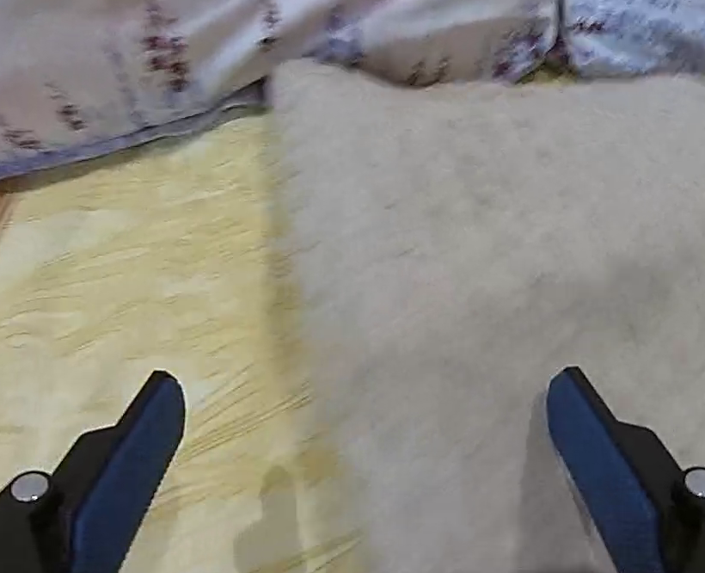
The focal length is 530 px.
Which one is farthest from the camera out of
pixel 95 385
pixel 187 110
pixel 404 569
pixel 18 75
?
pixel 187 110

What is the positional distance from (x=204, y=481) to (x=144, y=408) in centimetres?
7.6

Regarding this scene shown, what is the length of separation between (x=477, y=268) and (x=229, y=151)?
0.559ft

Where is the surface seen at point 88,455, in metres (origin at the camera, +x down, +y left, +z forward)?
(0.030, 0.046, 0.081)

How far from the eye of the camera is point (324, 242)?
0.159m

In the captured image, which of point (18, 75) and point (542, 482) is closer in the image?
point (542, 482)

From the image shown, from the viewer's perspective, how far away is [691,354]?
0.132 meters

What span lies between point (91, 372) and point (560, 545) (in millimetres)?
176

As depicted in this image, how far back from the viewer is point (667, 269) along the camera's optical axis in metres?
0.143

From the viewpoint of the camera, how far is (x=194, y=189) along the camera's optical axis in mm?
254

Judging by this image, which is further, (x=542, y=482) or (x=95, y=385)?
(x=95, y=385)

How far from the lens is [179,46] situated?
235 millimetres

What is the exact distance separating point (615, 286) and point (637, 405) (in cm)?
3.5

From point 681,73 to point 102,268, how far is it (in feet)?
1.132

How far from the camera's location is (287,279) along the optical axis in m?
0.212

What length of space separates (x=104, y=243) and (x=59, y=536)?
19.6cm

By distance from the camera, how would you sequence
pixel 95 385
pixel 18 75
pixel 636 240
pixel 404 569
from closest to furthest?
pixel 404 569
pixel 636 240
pixel 95 385
pixel 18 75

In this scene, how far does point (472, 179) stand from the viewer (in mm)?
167

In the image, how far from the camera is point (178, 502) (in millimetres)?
157

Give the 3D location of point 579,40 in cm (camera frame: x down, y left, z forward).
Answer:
(-14.6, -13.8, 27.4)

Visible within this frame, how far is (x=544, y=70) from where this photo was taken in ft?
0.999

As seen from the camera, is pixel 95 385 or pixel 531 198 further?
pixel 95 385

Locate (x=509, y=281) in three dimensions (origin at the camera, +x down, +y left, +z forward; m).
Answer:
(-0.001, -0.043, 0.140)
